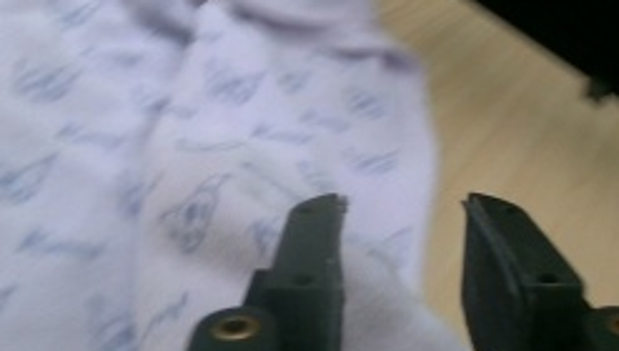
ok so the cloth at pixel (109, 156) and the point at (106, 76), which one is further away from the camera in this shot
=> The point at (106, 76).
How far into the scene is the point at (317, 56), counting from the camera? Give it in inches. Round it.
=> 13 in.
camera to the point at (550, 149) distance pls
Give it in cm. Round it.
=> 38 cm.
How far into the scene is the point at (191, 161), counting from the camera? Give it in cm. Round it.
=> 24 cm.
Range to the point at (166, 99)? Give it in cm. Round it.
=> 28 cm.
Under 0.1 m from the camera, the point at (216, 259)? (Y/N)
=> N.
